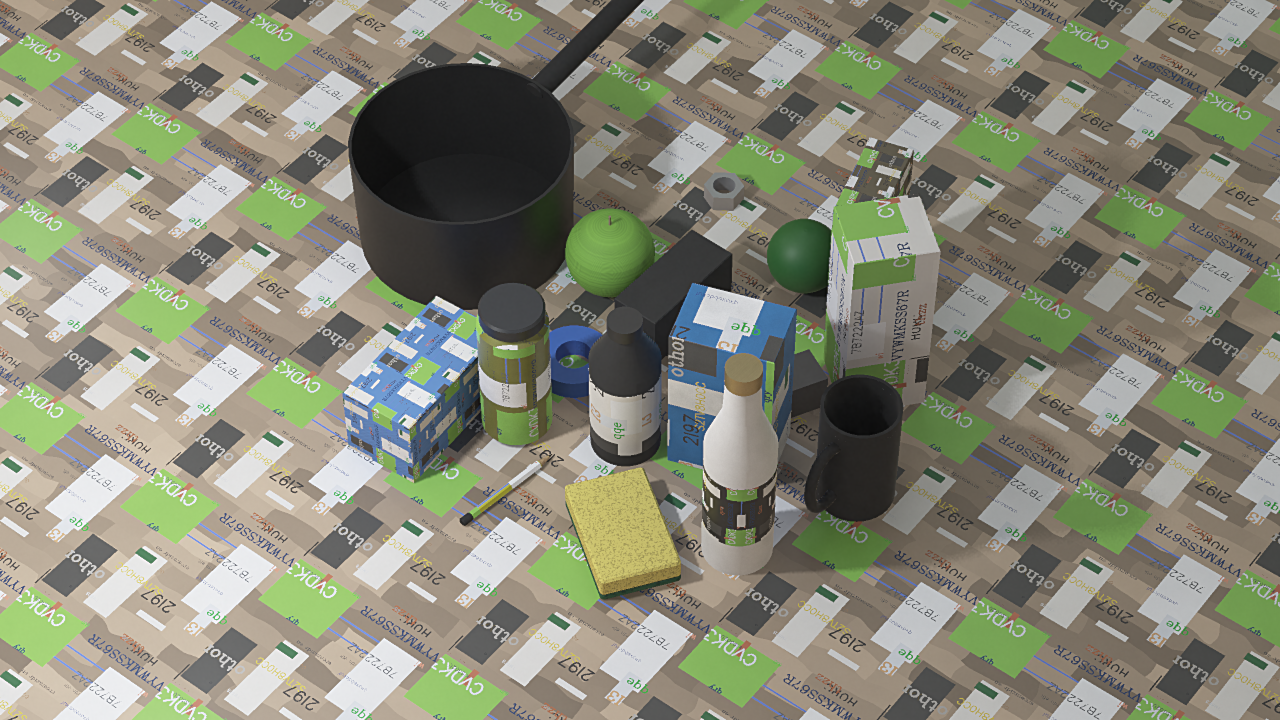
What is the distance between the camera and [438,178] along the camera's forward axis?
112.30 inches

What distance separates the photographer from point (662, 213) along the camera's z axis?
282.9 centimetres

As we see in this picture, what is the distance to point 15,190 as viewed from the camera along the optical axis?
9.345 ft

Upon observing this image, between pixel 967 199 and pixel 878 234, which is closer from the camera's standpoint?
pixel 878 234

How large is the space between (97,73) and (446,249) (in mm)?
470

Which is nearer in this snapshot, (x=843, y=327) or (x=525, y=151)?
(x=843, y=327)

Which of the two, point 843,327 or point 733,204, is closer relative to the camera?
point 843,327

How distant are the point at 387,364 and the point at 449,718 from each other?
1.062ft

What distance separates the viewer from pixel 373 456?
263.5 centimetres

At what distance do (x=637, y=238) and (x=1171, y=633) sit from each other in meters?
0.582

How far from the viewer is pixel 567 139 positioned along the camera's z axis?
108.61 inches

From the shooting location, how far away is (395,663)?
2.504m

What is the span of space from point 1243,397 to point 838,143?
1.507 feet

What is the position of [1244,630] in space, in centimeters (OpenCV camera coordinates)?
(49.4, 22.1, 252.5)

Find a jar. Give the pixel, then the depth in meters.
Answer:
[514,364], 2.563 meters

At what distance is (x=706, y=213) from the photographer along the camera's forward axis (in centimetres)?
282.9

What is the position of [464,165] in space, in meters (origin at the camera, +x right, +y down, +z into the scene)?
(-0.163, -0.180, 2.863)

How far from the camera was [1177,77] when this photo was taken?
2.944 meters
